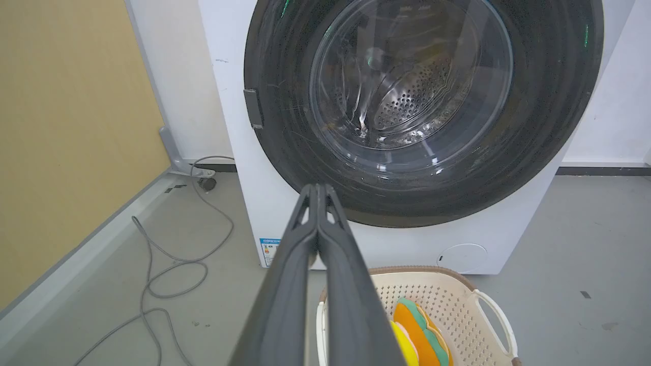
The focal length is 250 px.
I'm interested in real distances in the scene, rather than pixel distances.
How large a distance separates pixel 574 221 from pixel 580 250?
14.3 cm

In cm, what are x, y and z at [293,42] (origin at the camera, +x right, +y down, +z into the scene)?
(-4.3, -19.3, 35.1)

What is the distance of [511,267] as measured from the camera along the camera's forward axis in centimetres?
65.9

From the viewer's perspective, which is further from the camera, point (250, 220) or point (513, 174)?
point (250, 220)

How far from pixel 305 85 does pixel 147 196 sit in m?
0.894

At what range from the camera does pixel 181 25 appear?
0.809 meters

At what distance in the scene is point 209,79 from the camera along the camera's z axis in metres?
0.899

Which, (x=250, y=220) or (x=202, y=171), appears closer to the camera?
(x=250, y=220)

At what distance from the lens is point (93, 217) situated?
74.0 cm

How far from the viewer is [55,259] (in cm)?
63.6

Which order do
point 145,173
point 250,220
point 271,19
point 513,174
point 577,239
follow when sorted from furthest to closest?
point 145,173 > point 577,239 > point 250,220 > point 513,174 > point 271,19

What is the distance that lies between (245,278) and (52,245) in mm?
526

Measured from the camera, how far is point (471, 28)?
0.352 metres

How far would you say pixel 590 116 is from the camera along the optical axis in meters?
0.865

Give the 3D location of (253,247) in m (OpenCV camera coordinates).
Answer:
(-0.216, 0.218, 0.767)

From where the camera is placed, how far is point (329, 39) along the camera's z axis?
1.227 ft

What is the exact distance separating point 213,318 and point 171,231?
1.309 feet

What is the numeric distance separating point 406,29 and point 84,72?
867mm

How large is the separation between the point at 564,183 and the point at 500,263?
0.678 metres

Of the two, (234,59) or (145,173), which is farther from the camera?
(145,173)

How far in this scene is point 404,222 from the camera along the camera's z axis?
472 mm

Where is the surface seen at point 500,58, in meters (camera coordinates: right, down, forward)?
(0.268, -0.179, 0.362)

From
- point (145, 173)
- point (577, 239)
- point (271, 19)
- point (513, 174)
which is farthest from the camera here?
point (145, 173)
